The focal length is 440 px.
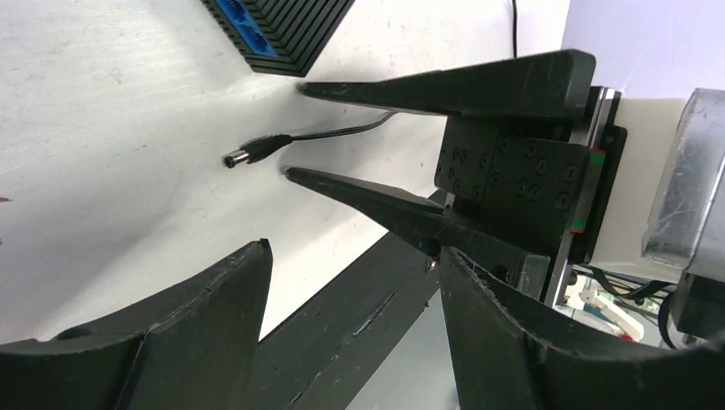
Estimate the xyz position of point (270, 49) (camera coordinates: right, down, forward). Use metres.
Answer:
(-0.033, -0.056, 0.159)

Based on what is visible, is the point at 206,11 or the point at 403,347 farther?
the point at 403,347

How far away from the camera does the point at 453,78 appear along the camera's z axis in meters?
0.169

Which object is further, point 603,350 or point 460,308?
point 460,308

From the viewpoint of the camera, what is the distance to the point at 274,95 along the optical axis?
7.61 inches

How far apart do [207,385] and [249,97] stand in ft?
0.398

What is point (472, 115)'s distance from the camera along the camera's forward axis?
17.0 cm

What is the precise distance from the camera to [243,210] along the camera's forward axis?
0.197 metres

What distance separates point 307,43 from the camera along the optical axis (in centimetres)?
16.2

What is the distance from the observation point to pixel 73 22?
0.121 meters

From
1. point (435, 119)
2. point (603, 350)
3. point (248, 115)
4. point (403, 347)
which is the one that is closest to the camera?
point (603, 350)

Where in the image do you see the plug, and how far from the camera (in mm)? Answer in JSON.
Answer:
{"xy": [257, 150], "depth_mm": 187}

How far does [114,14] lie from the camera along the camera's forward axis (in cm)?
12.9

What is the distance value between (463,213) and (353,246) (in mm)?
107

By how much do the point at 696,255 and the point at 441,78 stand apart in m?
0.105

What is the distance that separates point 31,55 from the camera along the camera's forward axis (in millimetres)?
116

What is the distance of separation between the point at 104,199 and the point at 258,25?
77 millimetres

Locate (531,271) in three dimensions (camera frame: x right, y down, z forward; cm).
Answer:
(5.7, 2.3, 14.7)
